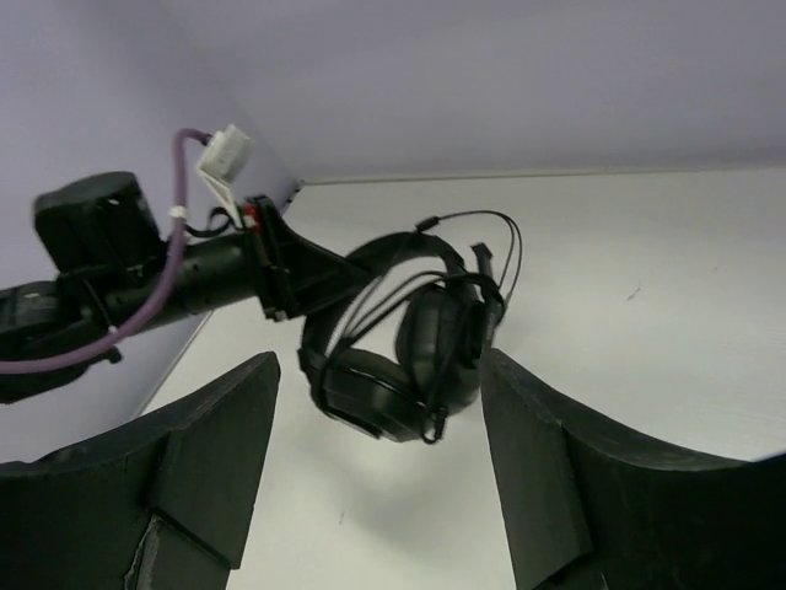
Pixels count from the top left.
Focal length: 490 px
Q: How far are you from the headphones? Measure from the fingertips. (in mm) Digits only.
A: 172
Q: How far are you from the earcup at pixel 435,326? Measure from the fingertips. (in mm) Digits only.
A: 177
